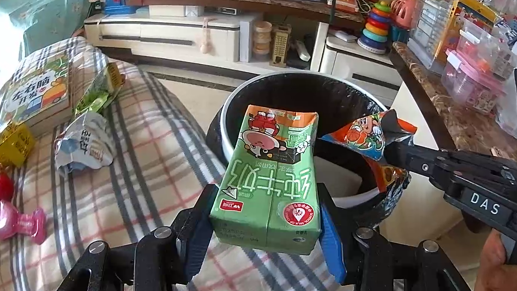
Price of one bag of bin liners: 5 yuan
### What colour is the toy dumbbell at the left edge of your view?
Pink

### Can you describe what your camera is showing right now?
A gripper is holding a green carton upside down near a black-lined bin, beside a checked cloth with wrappers and toys on it, while a second gripper holds a colourful wrapper over the bin.

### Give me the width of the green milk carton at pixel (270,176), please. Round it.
4 centimetres

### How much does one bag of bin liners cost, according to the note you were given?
One bag of bin liners costs 5 yuan.

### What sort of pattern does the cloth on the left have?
It has a plaid pattern of crossing stripes on a pale background.

